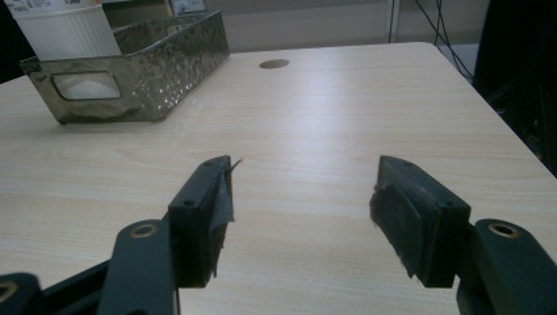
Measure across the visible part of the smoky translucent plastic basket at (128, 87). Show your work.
Actual span ≈ 28.3 cm
Edges: (46, 104), (226, 44)
Span in the image = sqrt((226 - 46)^2 + (104 - 44)^2) = 190 px
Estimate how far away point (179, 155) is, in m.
0.274
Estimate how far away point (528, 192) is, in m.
0.190
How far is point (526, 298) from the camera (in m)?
0.048
